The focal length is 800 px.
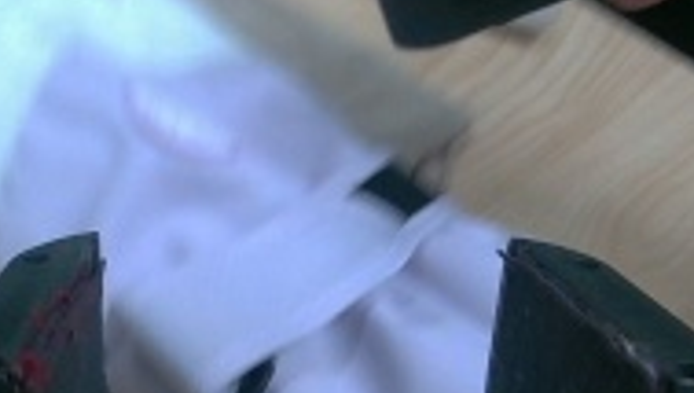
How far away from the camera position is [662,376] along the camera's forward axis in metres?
0.075

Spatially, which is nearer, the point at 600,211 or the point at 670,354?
the point at 670,354

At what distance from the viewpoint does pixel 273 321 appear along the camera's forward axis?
150mm

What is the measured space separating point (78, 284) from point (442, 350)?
0.096m

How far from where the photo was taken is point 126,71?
18.9cm

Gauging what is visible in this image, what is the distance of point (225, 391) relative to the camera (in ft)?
0.458

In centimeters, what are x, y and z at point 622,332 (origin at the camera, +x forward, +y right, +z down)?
(8.3, 2.7, 1.4)

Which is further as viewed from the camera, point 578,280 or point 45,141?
point 45,141

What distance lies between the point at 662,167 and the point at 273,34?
0.563ft

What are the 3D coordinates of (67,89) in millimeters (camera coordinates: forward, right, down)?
(177, -64, -24)

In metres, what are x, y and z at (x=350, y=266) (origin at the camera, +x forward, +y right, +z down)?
(0.168, 0.000, 0.015)

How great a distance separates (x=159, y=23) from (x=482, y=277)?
109mm

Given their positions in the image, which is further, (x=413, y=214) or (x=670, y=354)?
(x=413, y=214)

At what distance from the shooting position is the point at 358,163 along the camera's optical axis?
0.654 ft

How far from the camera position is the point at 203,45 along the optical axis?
218mm

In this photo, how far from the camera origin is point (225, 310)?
148 mm

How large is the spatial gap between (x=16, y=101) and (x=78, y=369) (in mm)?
107

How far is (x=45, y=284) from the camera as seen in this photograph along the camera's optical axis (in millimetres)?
82

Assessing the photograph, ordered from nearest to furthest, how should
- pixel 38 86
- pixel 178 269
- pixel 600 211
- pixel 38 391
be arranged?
pixel 38 391, pixel 178 269, pixel 38 86, pixel 600 211

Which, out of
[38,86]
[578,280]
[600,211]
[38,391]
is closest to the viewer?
[38,391]

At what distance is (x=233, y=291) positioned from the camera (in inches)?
5.99

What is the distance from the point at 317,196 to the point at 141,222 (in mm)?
41
